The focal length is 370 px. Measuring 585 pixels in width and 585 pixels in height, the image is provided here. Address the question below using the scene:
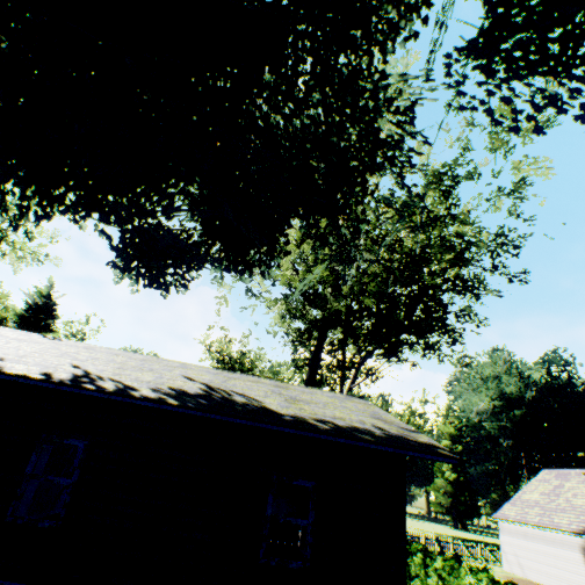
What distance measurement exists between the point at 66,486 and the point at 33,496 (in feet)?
9.44

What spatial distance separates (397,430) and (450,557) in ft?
28.9

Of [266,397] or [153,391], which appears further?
[266,397]

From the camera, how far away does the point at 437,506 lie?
81.6 meters

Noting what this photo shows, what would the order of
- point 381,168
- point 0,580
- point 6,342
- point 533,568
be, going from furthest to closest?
point 533,568 > point 381,168 > point 6,342 > point 0,580

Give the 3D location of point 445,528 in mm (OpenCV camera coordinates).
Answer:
(29070, 45171, 73154)

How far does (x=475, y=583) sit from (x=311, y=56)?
54.8ft

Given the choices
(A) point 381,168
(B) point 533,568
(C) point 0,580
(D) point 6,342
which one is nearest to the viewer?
(C) point 0,580

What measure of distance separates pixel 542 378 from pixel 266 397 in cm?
8225

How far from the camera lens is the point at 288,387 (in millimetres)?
13275

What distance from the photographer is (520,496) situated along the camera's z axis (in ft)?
105

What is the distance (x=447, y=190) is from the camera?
72.9 feet

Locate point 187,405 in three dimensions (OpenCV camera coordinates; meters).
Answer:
(-2.09, 2.24, 7.34)

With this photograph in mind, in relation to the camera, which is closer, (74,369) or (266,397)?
(74,369)

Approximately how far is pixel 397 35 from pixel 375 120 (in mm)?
2790

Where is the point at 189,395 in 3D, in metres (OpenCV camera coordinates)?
(-2.33, 2.31, 8.36)

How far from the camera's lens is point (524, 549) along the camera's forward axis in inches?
1113

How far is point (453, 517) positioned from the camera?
7926 cm

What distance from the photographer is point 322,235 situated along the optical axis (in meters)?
14.1

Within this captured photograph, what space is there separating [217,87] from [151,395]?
26.2 ft

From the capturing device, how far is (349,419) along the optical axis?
9.53 m

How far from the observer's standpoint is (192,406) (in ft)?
24.0
